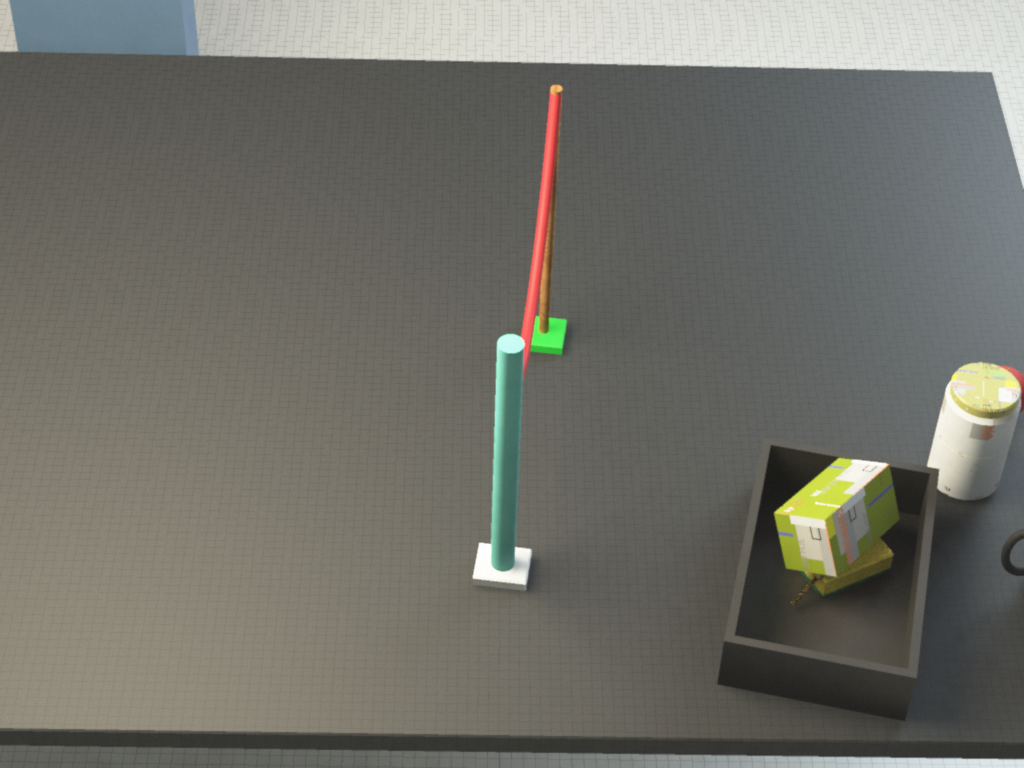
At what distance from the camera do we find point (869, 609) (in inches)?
90.72

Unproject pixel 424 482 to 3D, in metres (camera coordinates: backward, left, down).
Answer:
(-2.422, 0.101, 0.114)

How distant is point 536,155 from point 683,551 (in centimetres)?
71.7

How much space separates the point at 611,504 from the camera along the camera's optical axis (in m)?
2.406

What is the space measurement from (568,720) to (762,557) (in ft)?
1.037

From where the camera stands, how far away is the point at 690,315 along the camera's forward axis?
2.633 meters

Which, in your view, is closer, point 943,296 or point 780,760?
point 943,296

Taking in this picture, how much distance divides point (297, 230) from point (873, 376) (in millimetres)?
764

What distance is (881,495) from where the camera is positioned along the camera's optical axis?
230.3 centimetres

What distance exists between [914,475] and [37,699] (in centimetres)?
99.1

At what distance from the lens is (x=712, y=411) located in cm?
251.6

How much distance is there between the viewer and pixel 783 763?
9.957 feet

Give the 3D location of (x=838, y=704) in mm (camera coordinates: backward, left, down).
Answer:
(-2208, -344, 338)

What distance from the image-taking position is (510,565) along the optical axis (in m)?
2.309

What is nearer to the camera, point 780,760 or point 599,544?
point 599,544

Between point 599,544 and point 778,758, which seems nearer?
point 599,544

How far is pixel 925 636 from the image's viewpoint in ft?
7.492
